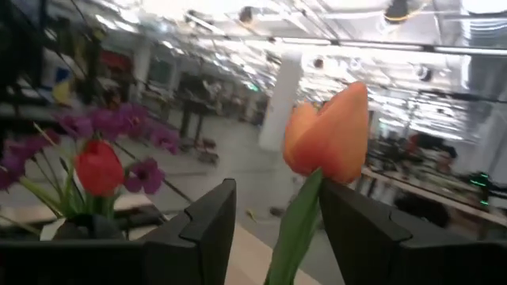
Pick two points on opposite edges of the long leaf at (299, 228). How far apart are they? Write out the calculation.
Real span: about 1.5 cm
Edge pixels: (280, 223), (314, 233)
Span in the image = sqrt((314 - 280)^2 + (233 - 223)^2) = 35 px
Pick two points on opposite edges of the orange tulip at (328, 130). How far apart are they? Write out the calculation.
Real span: about 3.5 cm
Edge pixels: (286, 127), (367, 134)
Span in the image = sqrt((367 - 286)^2 + (134 - 127)^2) = 81 px
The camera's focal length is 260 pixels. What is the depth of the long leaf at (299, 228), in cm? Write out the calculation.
Depth = focal length * real span / span in the image = 260 * 1.5 / 35 = 11.1 cm
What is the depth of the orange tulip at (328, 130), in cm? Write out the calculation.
Depth = focal length * real span / span in the image = 260 * 3.5 / 81 = 11.2 cm
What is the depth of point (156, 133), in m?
0.237
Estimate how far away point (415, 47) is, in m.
3.708
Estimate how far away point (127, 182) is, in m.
0.236
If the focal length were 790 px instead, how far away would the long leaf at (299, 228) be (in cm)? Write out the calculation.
Depth = focal length * real span / span in the image = 790 * 1.5 / 35 = 33.9 cm
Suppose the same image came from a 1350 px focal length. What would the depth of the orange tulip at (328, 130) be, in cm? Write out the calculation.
Depth = focal length * real span / span in the image = 1350 * 3.5 / 81 = 58.3 cm
